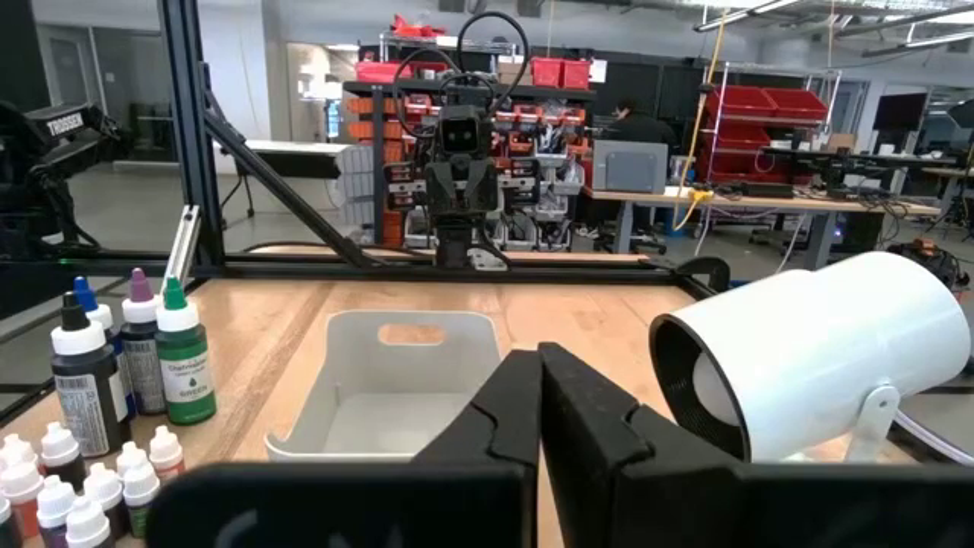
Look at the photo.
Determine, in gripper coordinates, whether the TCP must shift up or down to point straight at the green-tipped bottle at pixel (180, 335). Down.
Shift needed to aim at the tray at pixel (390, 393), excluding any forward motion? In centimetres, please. 10 centimeters to the left, then 20 centimeters down.
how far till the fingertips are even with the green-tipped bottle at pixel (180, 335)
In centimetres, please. 23 centimeters.
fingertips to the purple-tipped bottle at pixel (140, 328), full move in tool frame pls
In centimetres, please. 28 centimeters to the left, then 12 centimeters down, then 25 centimeters forward.
